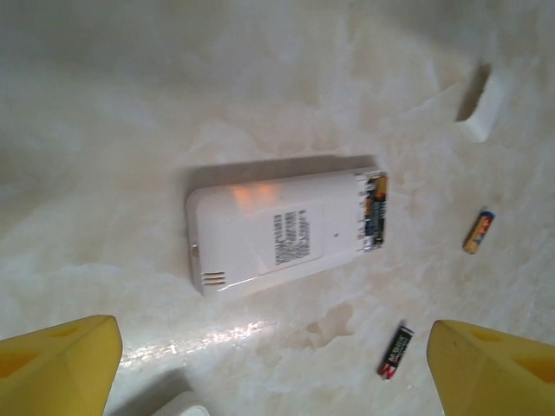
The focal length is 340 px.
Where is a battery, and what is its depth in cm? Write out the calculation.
Location: (397, 347)
Endpoints: (382, 379), (407, 327)
Apparent span = √((407 − 382)² + (379 − 327)²) = 58 px
Real span ≈ 4.3 cm
Distance = focal length × real span ÷ apparent span = 340 × 4.3 ÷ 58 = 25.2 cm
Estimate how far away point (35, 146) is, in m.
0.122
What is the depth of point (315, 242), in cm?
17.9
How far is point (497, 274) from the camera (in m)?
0.349
